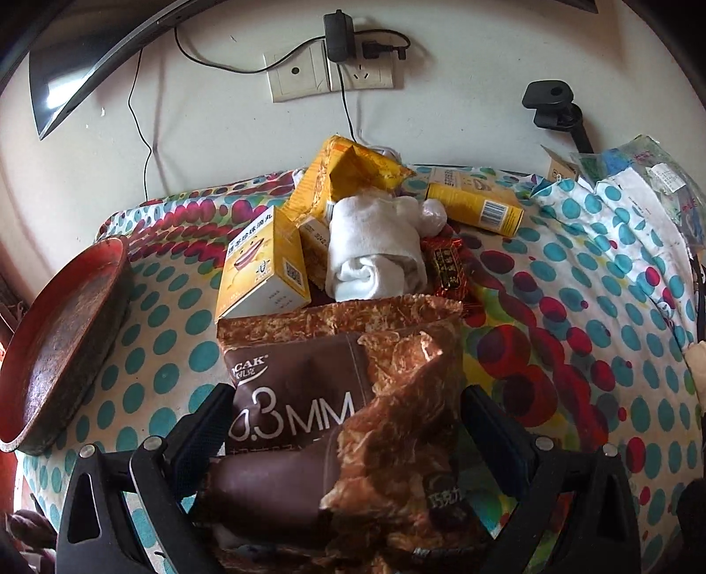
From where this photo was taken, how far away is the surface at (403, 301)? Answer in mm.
116 millimeters
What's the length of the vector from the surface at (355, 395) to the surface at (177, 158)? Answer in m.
0.51 meters
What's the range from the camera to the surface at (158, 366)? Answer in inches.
6 inches
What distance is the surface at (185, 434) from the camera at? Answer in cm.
7 centimeters
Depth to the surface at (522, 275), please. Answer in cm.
17 centimeters
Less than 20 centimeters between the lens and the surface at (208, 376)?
yes
